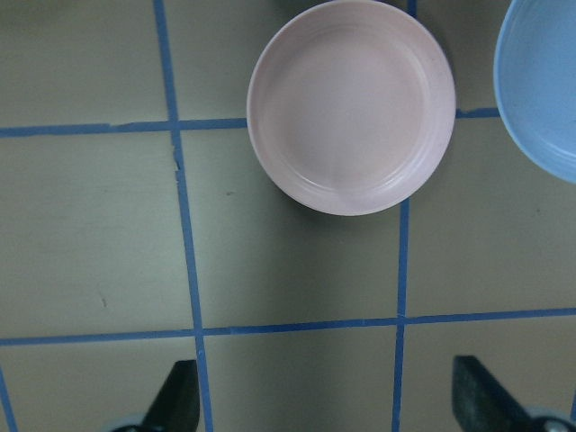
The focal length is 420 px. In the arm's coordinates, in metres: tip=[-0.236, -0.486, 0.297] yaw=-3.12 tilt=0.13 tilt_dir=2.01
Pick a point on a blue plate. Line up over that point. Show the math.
Blue plate: pixel (535, 62)
Where the gripper would land: (288, 204)
Error right in the picture ≈ 0.246 m
Error up in the picture ≈ 0.143 m
Picture right, in the arm's axes = (cos(yaw), sin(yaw)) = (cos(-3.12), sin(-3.12)) = (-1.000, -0.022)
Picture up, in the arm's axes = (-sin(yaw), cos(yaw)) = (0.022, -1.000)
Move = error right · picture right + error up · picture up = 0.246 · (-1.000, -0.022) + 0.143 · (0.022, -1.000) = (-0.243, -0.148) m
Goal = tip + move = (-0.236, -0.486) + (-0.243, -0.148) = (-0.479, -0.634) m
Distance to move = √((-0.243)² + (-0.148)²) = 0.285 m
Lined up already (within 0.02 m)? 0.285 ≥ 0.02, so no
